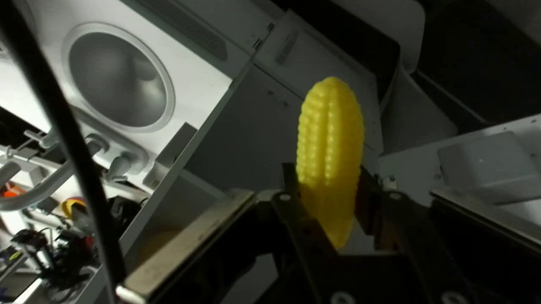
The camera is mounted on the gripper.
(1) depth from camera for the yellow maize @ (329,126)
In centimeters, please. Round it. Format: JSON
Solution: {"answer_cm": 13}
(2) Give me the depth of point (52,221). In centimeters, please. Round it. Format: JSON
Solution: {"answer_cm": 125}
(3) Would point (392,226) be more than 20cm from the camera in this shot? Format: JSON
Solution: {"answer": false}
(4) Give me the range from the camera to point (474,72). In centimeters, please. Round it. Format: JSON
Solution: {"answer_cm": 88}
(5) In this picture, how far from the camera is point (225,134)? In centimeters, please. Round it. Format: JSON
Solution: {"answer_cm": 33}
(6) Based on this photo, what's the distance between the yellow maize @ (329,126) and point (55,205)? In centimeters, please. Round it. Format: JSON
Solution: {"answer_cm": 136}
